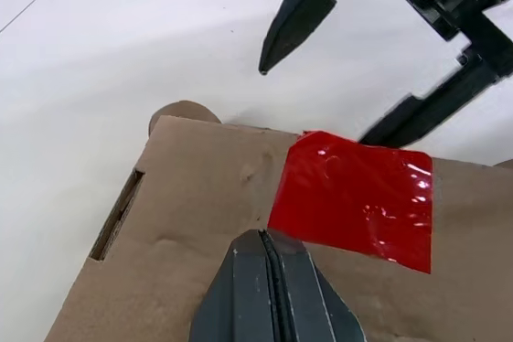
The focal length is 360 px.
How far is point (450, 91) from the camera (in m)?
0.147
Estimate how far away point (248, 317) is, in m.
0.061
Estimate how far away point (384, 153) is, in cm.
11.7
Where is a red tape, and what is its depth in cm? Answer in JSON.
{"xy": [350, 196], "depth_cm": 11.1}
